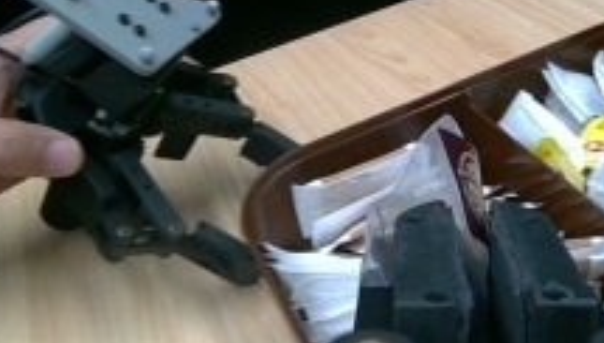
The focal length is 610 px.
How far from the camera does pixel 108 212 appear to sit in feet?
0.933

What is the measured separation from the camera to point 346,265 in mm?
236

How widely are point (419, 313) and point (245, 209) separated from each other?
18.9cm

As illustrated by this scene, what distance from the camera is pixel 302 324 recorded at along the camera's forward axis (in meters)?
0.217

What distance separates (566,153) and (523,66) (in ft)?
0.196

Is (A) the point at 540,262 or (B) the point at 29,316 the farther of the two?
(B) the point at 29,316

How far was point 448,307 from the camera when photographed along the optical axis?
0.237 ft

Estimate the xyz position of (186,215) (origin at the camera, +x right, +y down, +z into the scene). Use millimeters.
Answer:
(-64, 26, 369)

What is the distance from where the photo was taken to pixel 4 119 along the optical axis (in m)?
0.278

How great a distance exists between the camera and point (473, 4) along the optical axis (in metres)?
0.493

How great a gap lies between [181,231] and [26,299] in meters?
0.111

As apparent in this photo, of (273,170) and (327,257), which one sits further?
(273,170)

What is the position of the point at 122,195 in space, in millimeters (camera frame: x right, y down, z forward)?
(-78, 11, 294)

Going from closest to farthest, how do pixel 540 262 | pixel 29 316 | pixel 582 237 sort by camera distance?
pixel 540 262, pixel 582 237, pixel 29 316

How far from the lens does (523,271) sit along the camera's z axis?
0.079 meters

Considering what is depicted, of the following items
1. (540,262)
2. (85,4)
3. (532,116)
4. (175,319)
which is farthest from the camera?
(175,319)

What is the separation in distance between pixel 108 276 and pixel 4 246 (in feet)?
0.261

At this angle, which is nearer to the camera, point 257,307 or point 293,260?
point 293,260

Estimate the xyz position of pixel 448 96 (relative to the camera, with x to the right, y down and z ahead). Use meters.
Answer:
(0.072, -0.037, 0.295)

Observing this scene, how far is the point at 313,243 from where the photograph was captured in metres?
0.277

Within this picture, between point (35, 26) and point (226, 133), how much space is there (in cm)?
10.2

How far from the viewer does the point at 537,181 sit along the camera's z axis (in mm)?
254

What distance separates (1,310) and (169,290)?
0.089m
